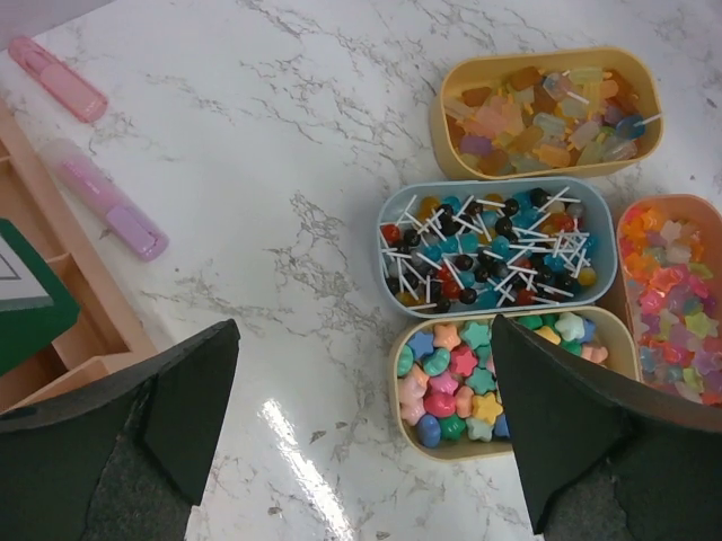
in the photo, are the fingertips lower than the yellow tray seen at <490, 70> Yep.
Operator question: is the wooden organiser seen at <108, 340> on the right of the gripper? Nope.
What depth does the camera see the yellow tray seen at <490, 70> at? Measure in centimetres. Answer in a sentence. It's 36.9 centimetres away.
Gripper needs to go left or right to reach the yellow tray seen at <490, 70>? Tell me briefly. Right.
